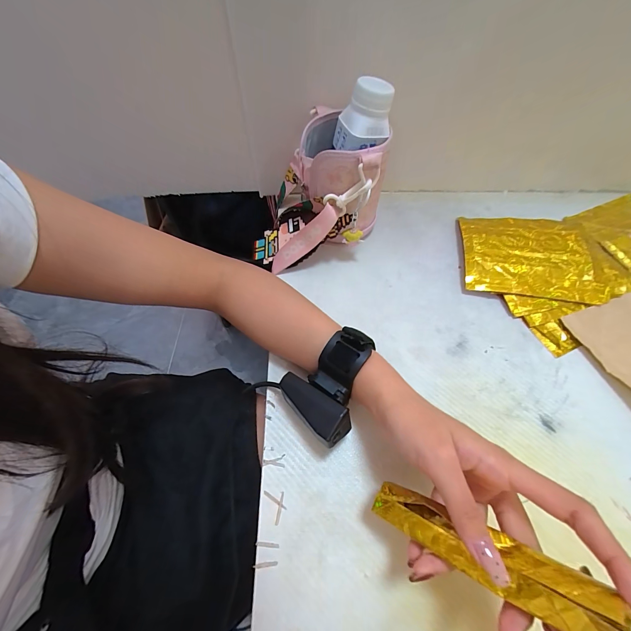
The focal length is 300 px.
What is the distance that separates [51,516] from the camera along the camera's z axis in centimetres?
27.8

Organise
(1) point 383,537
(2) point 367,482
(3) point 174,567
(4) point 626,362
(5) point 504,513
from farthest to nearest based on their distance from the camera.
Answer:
(3) point 174,567 > (4) point 626,362 > (2) point 367,482 > (1) point 383,537 > (5) point 504,513

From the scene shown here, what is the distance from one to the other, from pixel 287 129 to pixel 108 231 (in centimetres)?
22.9

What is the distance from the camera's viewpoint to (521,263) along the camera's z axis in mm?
362

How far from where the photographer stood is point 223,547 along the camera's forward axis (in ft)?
1.278

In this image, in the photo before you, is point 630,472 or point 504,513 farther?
point 630,472

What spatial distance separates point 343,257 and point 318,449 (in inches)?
9.27

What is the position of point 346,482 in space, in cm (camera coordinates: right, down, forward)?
(2.7, 14.5, 26.4)

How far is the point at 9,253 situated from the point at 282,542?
277mm

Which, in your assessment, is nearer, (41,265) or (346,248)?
(41,265)

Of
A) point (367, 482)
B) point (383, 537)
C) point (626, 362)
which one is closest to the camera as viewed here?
point (383, 537)

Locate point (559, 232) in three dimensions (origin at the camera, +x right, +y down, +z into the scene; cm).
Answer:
(30.7, -10.5, 38.4)

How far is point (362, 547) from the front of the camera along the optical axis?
0.238 metres

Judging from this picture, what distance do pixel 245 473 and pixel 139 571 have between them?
148mm

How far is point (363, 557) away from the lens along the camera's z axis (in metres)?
0.235

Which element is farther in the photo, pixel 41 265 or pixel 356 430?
pixel 356 430

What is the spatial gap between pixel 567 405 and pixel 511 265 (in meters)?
0.162

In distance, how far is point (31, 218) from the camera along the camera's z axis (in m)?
0.191

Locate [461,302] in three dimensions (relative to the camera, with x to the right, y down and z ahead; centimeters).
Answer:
(17.4, -1.6, 36.2)

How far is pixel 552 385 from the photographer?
30.7cm

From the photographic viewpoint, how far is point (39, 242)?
20.1 centimetres

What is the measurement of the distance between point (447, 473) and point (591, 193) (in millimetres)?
517

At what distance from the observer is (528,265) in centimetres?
36.0
